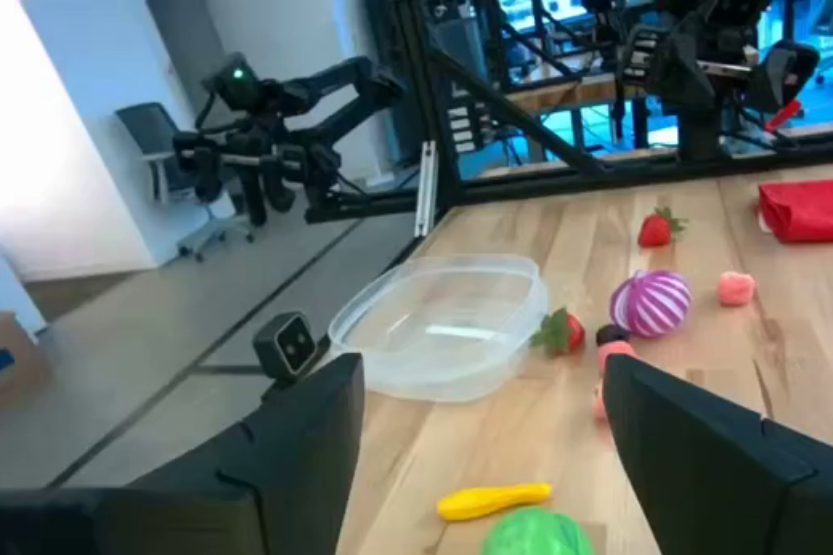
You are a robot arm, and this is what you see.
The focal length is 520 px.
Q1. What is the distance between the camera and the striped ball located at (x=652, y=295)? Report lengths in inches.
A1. 15.3 in

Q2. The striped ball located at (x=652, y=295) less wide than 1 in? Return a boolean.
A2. false

